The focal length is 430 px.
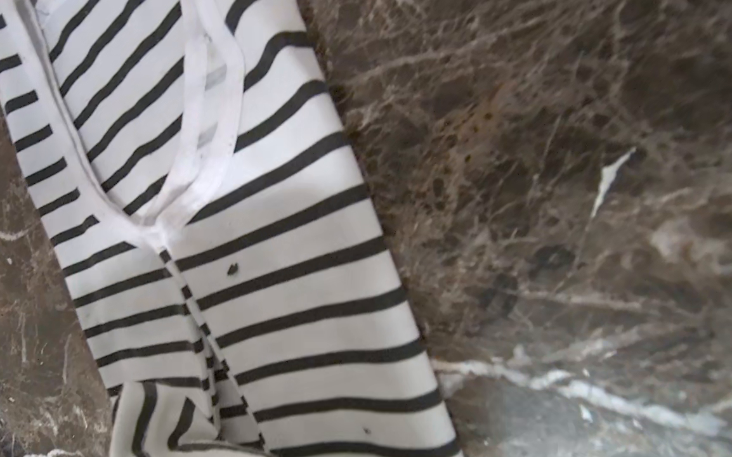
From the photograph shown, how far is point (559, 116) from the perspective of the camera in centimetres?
13.8

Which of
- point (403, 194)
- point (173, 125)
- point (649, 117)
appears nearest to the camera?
point (649, 117)

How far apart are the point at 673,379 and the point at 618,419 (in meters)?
0.02

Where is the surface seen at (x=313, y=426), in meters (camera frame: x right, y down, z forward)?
(-0.023, 0.080, 0.177)

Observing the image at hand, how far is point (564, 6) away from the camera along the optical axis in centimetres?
13.6

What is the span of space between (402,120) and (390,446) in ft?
0.38

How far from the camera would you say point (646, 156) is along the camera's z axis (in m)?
0.13

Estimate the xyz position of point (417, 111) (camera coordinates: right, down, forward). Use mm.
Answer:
(15, -35, 152)

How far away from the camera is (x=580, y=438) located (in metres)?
0.15

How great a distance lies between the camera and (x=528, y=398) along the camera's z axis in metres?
0.15

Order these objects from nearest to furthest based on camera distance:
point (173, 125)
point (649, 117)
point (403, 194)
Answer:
point (649, 117) < point (403, 194) < point (173, 125)

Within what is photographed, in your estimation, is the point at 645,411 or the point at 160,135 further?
the point at 160,135

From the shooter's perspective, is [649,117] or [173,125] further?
[173,125]

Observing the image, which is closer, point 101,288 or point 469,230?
point 469,230

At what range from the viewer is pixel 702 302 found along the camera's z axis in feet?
0.43

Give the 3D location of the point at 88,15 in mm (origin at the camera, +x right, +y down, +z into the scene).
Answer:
(-137, -98, 199)

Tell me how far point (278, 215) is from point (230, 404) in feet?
0.31

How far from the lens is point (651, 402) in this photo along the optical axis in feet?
0.46

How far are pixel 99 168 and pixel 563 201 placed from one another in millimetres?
213

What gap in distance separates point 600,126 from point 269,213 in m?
0.11

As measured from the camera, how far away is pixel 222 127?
174 mm

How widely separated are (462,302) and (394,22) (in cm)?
8.9

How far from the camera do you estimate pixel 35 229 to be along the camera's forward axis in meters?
0.24
